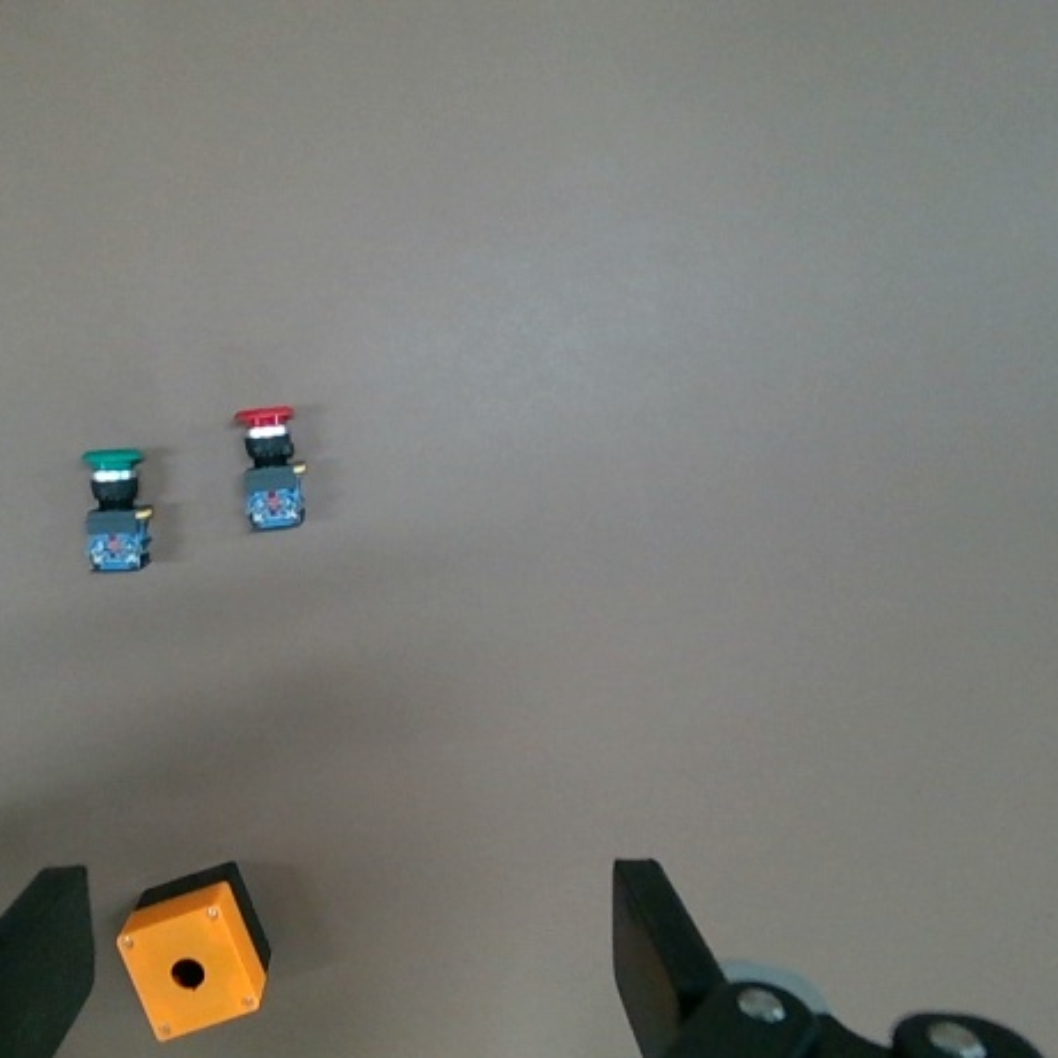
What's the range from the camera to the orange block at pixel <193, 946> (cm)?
57.1
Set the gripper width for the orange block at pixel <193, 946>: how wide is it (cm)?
9.0
